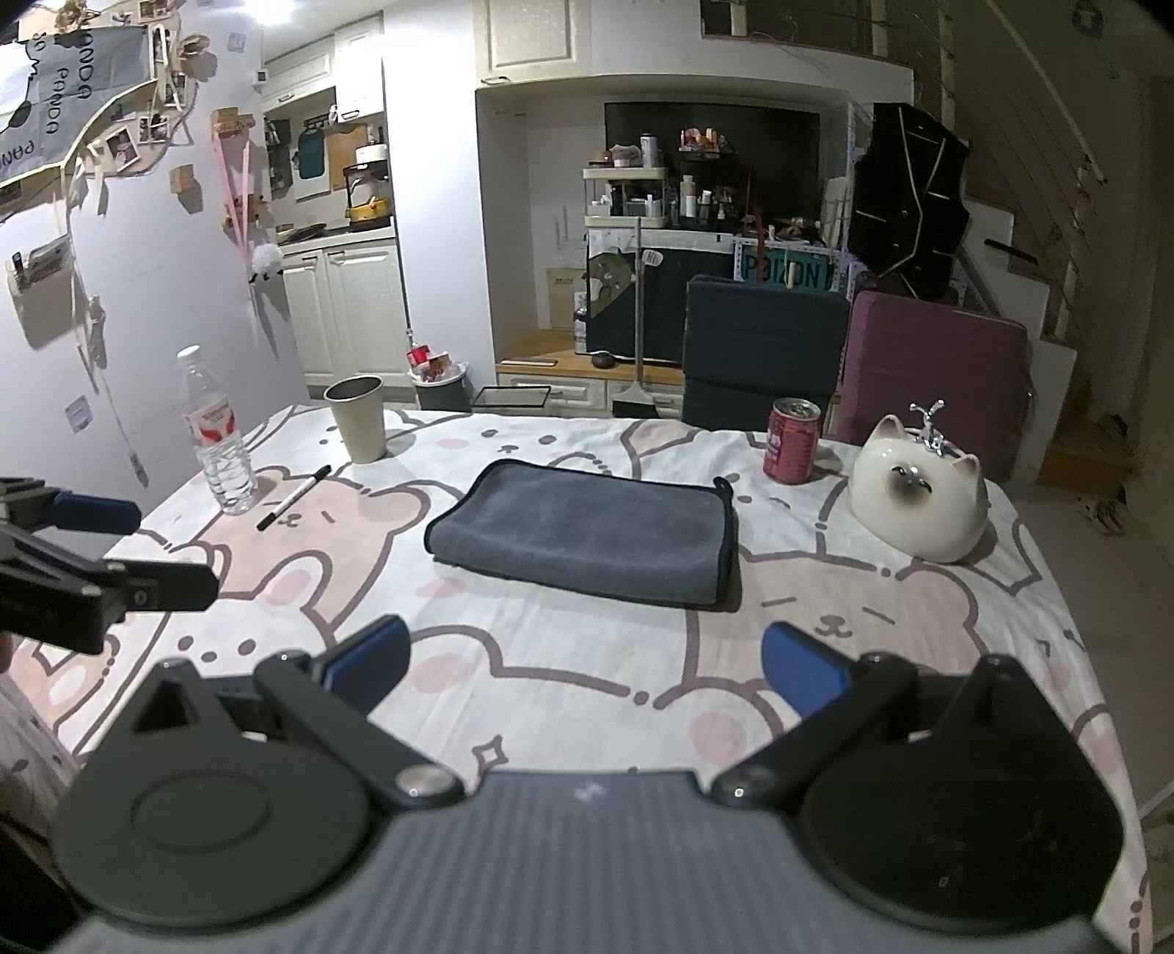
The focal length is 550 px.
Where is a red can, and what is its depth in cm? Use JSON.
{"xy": [792, 432], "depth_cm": 60.1}
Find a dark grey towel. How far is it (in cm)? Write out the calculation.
Location: (596, 534)
Edges: (436, 519), (735, 544)
Size in pixels = √((735 − 436)² + (544 − 519)²) = 300 px
Real size ≈ 30.0 cm
Depth = focal length × real size ÷ size in pixels = 550 × 30.0 ÷ 300 = 55.0 cm
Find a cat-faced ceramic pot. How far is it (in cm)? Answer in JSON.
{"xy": [919, 498], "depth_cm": 48.8}
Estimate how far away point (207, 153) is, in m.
0.788
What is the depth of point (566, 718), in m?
0.387
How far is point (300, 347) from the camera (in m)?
2.606
